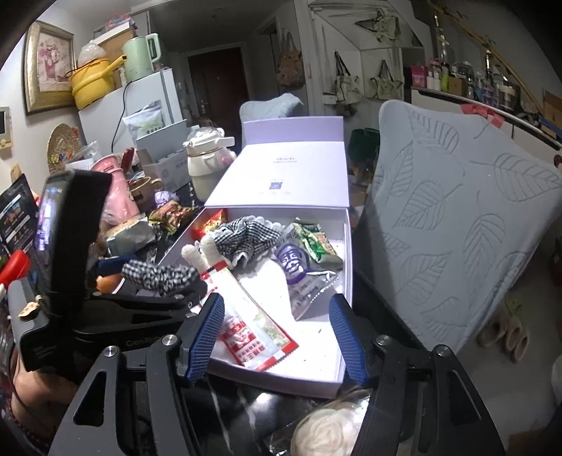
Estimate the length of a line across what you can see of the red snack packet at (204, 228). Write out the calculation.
Actual size ≈ 6.5 cm
Endpoints: (191, 237), (227, 213)
Size in the image = √((227 - 191)² + (237 - 213)²) = 43 px
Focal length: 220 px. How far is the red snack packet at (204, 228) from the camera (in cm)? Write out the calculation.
Distance from the camera = focal length · actual size / size in the image = 220 · 6.5 / 43 = 33.3 cm
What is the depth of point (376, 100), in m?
1.70
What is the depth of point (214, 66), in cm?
265.1
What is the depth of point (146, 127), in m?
0.52
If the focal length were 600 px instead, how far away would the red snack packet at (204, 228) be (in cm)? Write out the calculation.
Distance from the camera = focal length · actual size / size in the image = 600 · 6.5 / 43 = 90.7 cm
